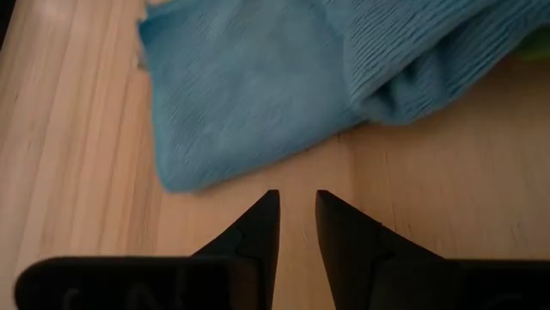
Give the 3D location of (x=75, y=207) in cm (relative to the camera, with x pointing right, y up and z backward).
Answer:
(-14.7, -3.6, -20.0)

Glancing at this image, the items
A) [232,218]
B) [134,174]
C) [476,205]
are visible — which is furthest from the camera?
[134,174]

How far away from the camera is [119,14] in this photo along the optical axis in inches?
9.70

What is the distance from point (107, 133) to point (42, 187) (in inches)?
2.96

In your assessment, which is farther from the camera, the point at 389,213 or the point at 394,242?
the point at 389,213

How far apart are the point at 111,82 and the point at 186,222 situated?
0.470 ft

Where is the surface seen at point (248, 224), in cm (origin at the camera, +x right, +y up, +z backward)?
(-0.8, -1.8, -7.5)

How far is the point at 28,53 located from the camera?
291mm

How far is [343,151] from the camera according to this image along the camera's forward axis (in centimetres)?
13.7

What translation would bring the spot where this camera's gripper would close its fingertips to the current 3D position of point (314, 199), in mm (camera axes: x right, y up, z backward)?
(8, -1, -27)

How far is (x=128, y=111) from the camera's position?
20.5 centimetres

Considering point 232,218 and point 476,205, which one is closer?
point 476,205

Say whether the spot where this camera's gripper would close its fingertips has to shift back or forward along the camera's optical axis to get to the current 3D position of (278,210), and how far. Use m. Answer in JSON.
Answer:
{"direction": "back", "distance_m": 0.020}

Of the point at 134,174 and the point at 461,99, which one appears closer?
the point at 461,99

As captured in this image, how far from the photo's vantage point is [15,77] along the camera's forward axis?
11.30 inches

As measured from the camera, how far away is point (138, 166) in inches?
7.34

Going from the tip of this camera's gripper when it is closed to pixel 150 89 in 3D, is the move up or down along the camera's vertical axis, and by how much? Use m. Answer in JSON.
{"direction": "up", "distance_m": 0.069}

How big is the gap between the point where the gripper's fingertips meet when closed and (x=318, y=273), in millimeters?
39

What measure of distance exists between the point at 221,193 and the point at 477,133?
0.127 metres

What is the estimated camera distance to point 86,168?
20.7cm

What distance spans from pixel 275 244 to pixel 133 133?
0.157 m

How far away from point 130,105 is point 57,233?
107mm

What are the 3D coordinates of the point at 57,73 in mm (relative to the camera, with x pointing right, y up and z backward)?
(-208, 79, -260)

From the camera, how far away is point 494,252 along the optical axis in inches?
4.18

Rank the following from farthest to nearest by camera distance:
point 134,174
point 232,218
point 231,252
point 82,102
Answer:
point 82,102 → point 134,174 → point 232,218 → point 231,252

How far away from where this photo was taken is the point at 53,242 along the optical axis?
199 millimetres

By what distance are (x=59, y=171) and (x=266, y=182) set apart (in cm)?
18.1
